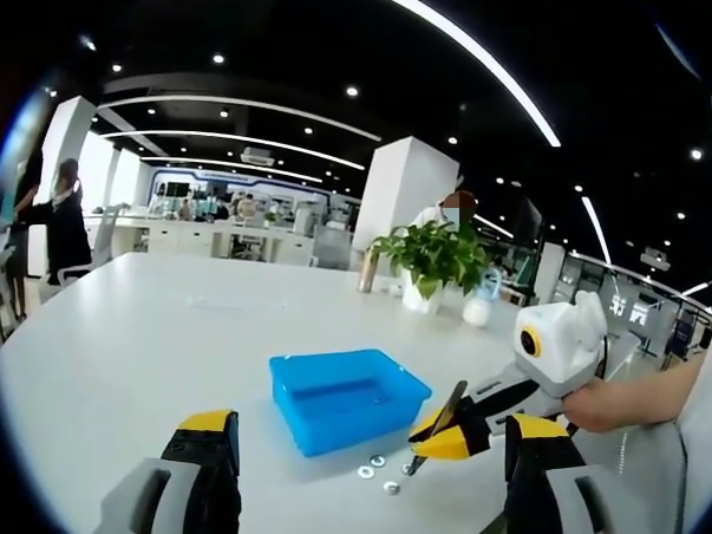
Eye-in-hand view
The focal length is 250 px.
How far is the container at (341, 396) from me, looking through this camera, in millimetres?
299 millimetres
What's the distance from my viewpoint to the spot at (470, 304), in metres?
0.775 metres
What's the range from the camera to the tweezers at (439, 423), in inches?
6.9 inches
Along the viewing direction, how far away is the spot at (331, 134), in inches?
147.5 inches
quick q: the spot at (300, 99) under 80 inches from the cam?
Nope
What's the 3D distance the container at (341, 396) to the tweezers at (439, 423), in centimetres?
15.9 centimetres
